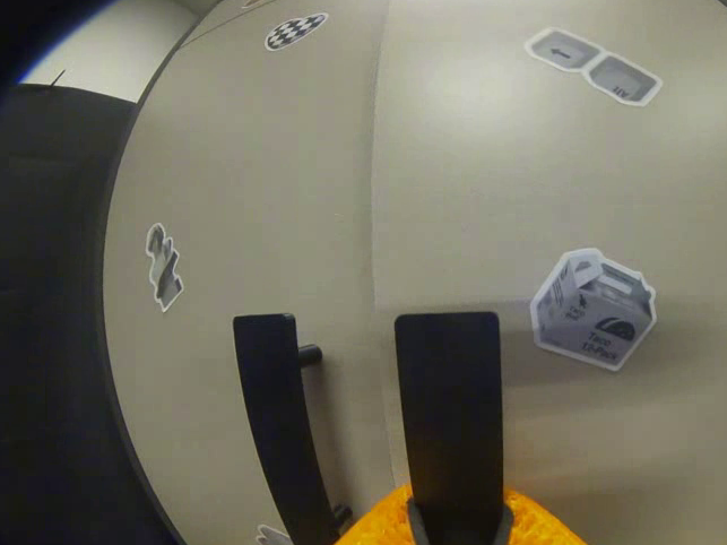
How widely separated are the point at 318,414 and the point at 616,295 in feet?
0.463

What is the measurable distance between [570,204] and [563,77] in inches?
2.75

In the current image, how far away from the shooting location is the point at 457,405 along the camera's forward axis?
3.67 inches

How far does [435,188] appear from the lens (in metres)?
0.136

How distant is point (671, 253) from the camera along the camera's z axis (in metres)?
0.097

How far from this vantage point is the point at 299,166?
0.171 metres

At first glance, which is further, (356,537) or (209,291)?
(209,291)

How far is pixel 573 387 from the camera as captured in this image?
108mm

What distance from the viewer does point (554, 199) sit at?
0.386 ft

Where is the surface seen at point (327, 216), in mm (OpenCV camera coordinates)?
(-17, -28, 160)

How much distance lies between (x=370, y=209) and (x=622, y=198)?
100 millimetres

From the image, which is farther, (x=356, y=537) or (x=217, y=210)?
(x=217, y=210)

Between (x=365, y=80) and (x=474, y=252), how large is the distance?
115mm

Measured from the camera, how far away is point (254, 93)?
0.194 metres

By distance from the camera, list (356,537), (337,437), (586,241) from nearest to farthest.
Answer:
(356,537) < (586,241) < (337,437)

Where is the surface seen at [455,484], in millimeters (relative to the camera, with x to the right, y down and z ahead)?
(25, 74, 91)

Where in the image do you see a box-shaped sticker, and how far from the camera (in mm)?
(594, 310), 108 mm

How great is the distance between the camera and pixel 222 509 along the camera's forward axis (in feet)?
0.633
